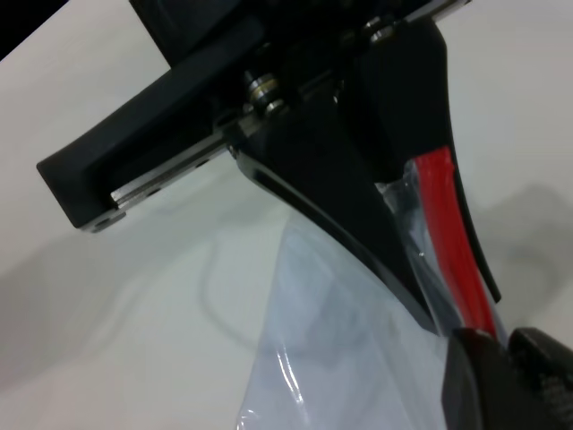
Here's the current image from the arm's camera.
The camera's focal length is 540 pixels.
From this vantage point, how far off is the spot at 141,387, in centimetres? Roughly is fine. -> I'd estimate 34 cm.
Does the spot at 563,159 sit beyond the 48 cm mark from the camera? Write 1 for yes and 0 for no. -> 0
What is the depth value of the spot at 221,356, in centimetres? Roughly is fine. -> Roughly 33 cm from the viewpoint.
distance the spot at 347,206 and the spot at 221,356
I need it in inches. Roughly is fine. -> They're about 8 in apart.
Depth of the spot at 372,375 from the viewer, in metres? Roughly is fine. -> The camera is 0.29 m from the spot at 372,375.
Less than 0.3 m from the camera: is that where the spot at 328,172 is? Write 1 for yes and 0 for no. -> 1
